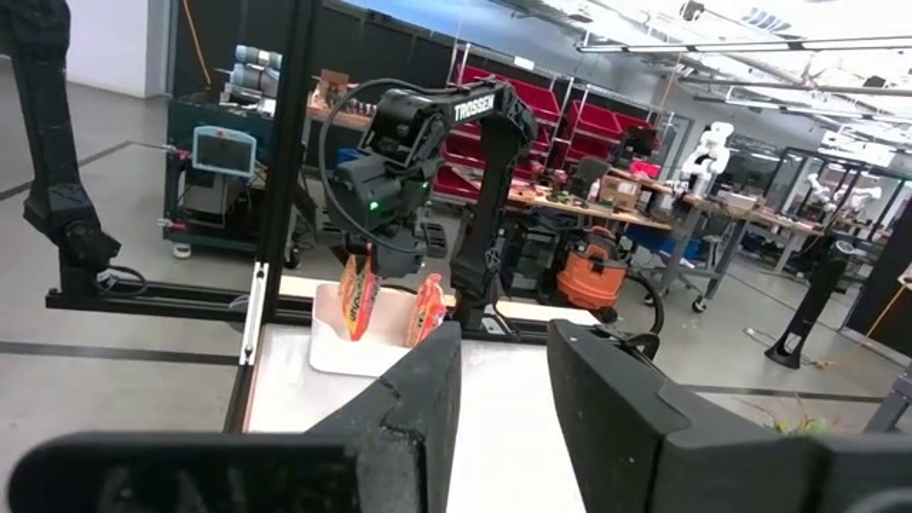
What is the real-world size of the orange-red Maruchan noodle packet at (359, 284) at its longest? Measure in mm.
roughly 119 millimetres
